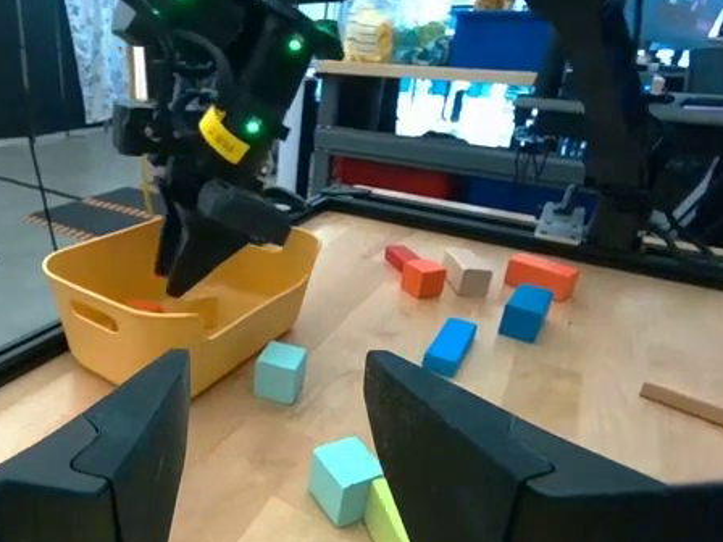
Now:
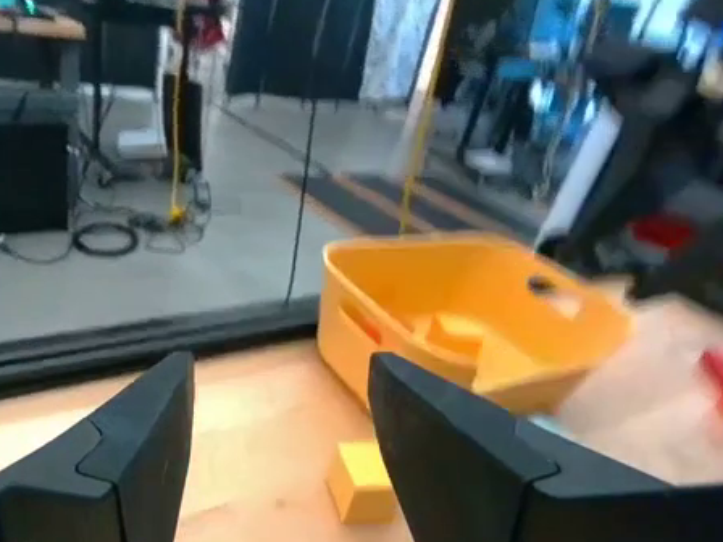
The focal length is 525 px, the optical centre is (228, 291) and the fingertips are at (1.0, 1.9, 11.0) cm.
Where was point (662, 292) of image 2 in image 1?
[317, 213]
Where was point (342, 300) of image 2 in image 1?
[73, 303]
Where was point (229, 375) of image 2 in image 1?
[5, 407]
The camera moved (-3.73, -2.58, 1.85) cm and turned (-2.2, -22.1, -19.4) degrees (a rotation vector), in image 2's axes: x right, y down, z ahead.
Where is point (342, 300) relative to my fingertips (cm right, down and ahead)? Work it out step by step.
Same point in image 1: (73, 303)
Lens distortion: small
Corrected for the turn = (73, 303) rotated by (2.2, 22.1, 19.4) degrees = (284, 266)
Shift in x = 284 - 342 = -58 px
Pixels from centre = 284 - 228 = 56 px
Depth = (focal length * move right - pixels from centre * move ahead) / shift = (525 * (-3.73) - 56 * 1.85) / (-58) = (-1958.25 - 103.6) / (-58) = -2061.85 / (-58) = 35.5 cm
Right of the camera = (x - centre x) * depth / focal length = (342 - 228) * 35.5 / 525 = 7.7 cm
Down from the camera = (y - centre y) * depth / focal length = (300 - 291) * 35.5 / 525 = 0.6 cm
From the fingertips = (right, down, depth) - fingertips = (7.7, 0.6, 35.5) - (1.0, 1.9, 11.0) = (6.7, -1.3, 24.5) cm
Between the fingers? no
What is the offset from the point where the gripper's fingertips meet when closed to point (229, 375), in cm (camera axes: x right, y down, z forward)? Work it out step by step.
Same point in image 1: (5, 407)
Lens distortion: small
Corrected for the turn = (5, 407) rotated by (2.2, 22.1, 19.4) degrees = (197, 336)
Shift in y = 336 - 375 = -39 px
Pixels from centre = 336 - 291 = 45 px
Depth = (focal length * move down - pixels from centre * move ahead) / shift = (525 * (-2.58) - 45 * 1.85) / (-39) = (-1354.5 - 83.25) / (-39) = -1437.75 / (-39) = 36.9 cm
Right of the camera = (x - centre x) * depth / focal length = (229 - 228) * 36.9 / 525 = 0.1 cm
Down from the camera = (y - centre y) * depth / focal length = (375 - 291) * 36.9 / 525 = 5.9 cm
From the fingertips = (right, down, depth) - fingertips = (0.1, 5.9, 36.9) - (1.0, 1.9, 11.0) = (-0.9, 4.0, 25.9) cm
Between the fingers? no
